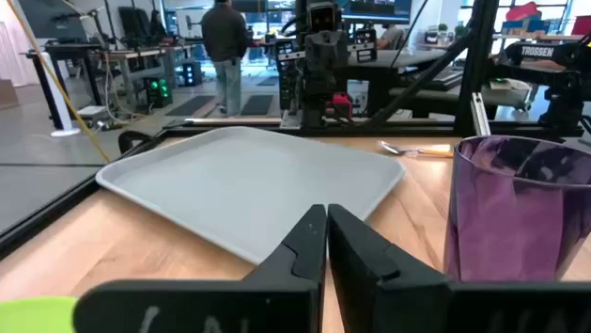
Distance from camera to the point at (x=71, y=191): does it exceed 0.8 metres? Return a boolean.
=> False
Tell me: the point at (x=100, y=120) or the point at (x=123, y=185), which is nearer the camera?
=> point at (x=123, y=185)
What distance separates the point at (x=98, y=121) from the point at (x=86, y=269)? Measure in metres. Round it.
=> 4.29
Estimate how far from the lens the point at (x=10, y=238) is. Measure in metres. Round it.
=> 0.37
